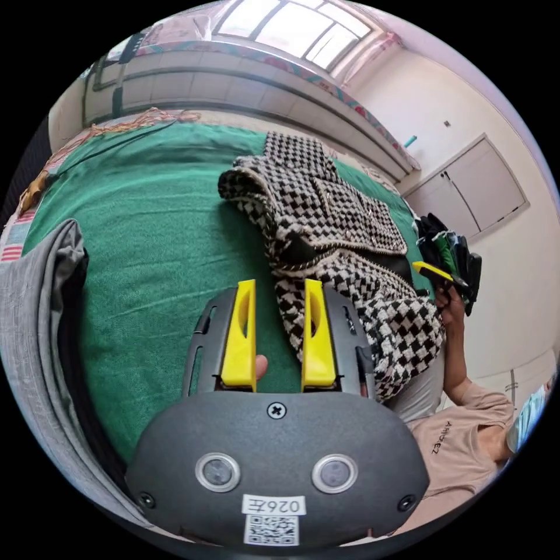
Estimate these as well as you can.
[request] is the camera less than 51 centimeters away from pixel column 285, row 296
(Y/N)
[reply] Y
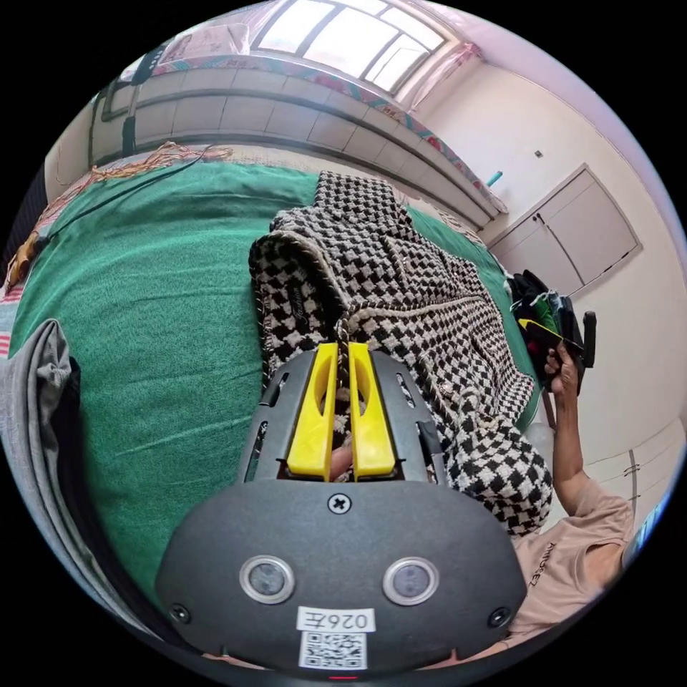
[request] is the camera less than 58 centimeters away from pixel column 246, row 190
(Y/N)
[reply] Y
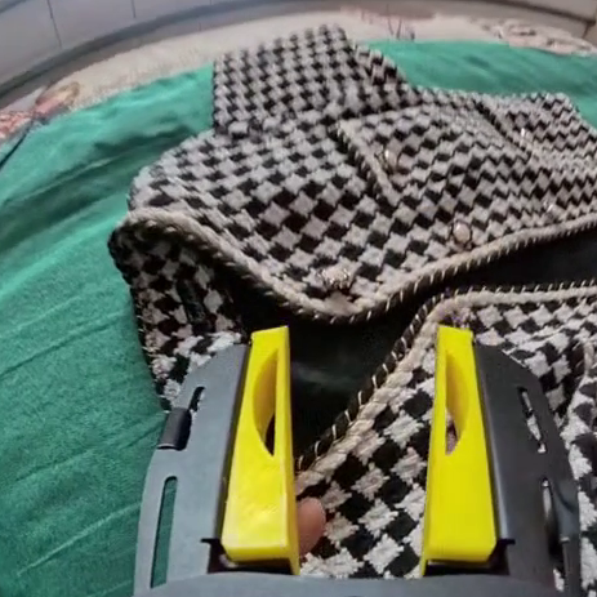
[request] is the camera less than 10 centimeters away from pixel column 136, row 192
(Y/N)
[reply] N
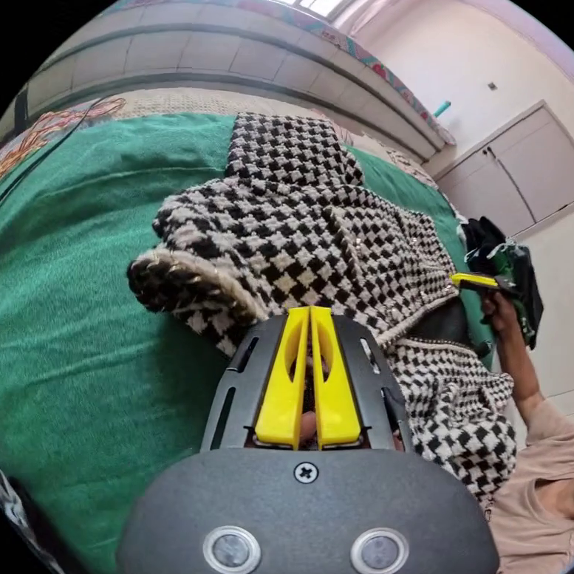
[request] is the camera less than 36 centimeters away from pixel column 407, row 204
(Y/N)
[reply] N
